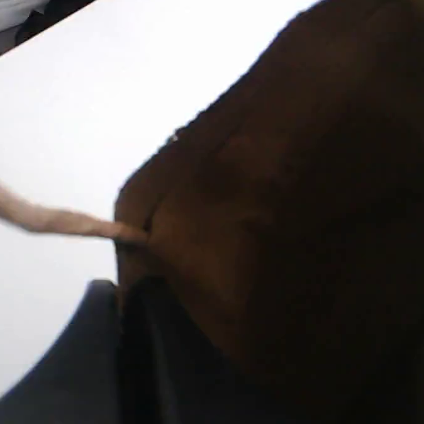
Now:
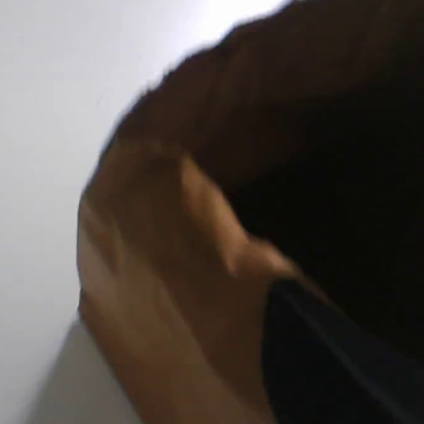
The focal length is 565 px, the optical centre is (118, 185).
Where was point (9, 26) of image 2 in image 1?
[104, 65]
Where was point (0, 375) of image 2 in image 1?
out of view
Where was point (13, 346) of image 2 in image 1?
out of view
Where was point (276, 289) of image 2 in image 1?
on the gripper
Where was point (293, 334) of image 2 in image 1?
on the gripper
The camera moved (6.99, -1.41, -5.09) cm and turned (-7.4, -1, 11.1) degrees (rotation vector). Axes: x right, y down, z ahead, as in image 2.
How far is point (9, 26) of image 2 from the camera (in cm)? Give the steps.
Match in image 1: (104, 65)
Lens distortion: small
Corrected for the turn = (104, 65) rotated by (7.4, 1, -11.1) degrees = (83, -9)
Shift in x = 83 − 9 = 74 px
Pixels from centre = 83 − 118 = -35 px
Depth = (focal length × move right − pixels from centre × move ahead) ÷ shift = (565 × 6.99 − (-35) × (-5.09)) ÷ 74 = (3949.35 − 178.15) ÷ 74 = 3771.2 ÷ 74 = 51.0 cm
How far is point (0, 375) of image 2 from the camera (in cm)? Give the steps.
Match in image 1: out of view, so can't triangulate
Depth by eye ≈ 38.4 cm
